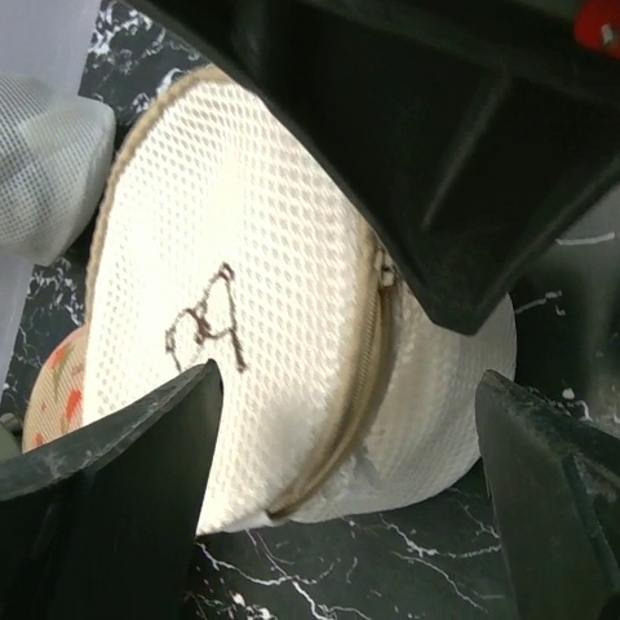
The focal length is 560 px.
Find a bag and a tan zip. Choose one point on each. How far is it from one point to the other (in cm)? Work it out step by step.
Bag: at (243, 271), depth ≈ 17.7 cm
Tan zip: at (345, 429), depth ≈ 14.8 cm
Gap across the image ≈ 5.5 cm
Depth gap = 17.7 - 14.8 = 2.9 cm
Straight-line distance = √(gap across the image² + depth gap²) = √(5.5² + 2.9²) = 6.2 cm
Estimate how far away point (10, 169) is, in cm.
41.4
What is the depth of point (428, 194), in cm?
11.3
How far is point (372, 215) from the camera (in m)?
0.117
